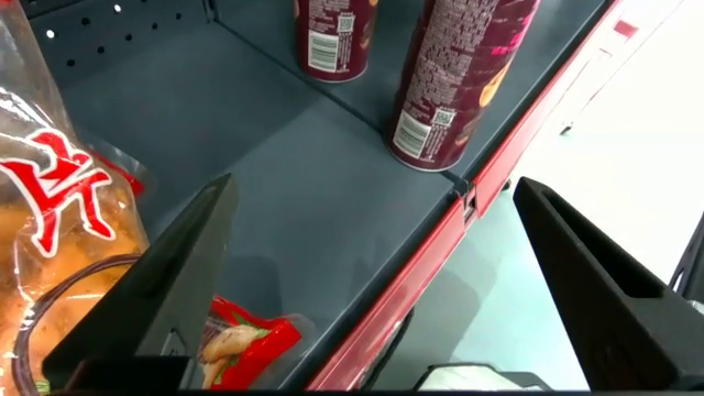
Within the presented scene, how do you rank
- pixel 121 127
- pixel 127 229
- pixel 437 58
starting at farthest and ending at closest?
pixel 121 127
pixel 437 58
pixel 127 229

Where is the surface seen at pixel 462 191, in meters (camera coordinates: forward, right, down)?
(0.280, 0.086, -0.010)

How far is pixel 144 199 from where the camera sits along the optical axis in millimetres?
246

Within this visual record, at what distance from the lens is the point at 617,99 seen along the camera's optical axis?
6.232 feet

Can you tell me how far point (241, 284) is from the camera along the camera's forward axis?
0.729ft

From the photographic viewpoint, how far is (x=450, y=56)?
20.5cm

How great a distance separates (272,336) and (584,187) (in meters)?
1.710

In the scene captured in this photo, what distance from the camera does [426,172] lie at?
283 millimetres

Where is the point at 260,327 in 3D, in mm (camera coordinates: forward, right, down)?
(193, -48, 65)

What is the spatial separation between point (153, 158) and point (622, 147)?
2.054 metres

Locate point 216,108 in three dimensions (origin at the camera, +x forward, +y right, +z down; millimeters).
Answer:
(298, -111, -79)

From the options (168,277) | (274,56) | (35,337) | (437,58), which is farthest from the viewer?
(274,56)

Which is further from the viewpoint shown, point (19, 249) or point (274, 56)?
point (274, 56)

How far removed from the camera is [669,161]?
1.735 m

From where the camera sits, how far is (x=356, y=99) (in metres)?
0.318

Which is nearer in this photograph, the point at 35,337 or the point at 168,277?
the point at 168,277

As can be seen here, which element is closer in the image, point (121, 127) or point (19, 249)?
point (19, 249)

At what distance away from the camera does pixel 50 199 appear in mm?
141

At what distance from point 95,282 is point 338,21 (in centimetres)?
23.0

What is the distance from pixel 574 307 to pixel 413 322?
1.094m

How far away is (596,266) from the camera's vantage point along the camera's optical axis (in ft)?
0.289

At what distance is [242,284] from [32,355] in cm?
10.4

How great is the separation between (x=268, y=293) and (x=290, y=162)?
10.3cm
